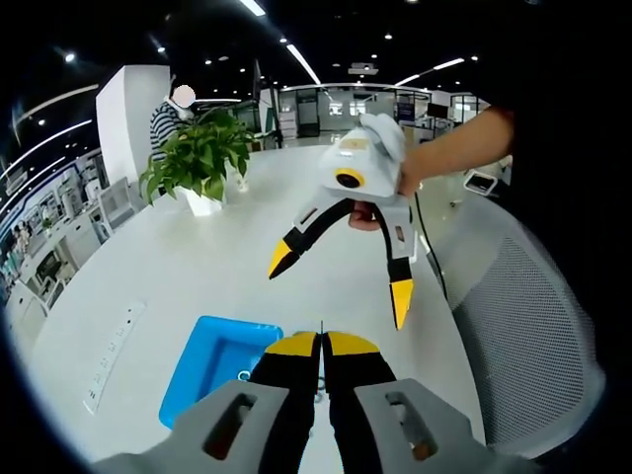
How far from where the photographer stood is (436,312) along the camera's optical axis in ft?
0.894

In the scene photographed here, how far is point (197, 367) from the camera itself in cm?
19.5

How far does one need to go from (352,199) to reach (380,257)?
0.675 feet

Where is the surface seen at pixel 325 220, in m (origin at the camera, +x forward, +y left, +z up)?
(0.241, -0.006, 0.019)

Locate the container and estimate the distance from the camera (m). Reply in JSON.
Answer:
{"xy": [212, 359], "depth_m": 0.223}

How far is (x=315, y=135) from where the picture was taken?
567.4 cm

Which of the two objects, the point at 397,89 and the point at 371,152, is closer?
the point at 371,152

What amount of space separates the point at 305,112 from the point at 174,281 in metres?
6.226

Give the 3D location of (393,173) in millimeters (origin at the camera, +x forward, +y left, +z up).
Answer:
(180, -69, 60)

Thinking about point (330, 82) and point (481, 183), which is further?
point (330, 82)

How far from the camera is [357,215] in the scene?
24.6 centimetres

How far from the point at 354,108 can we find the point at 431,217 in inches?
182.82

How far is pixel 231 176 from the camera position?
1025mm

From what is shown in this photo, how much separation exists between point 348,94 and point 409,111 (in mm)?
1789

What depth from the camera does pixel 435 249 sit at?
382mm

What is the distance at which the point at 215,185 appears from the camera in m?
0.533

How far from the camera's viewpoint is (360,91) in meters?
4.771

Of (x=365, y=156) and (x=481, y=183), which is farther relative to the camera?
(x=481, y=183)
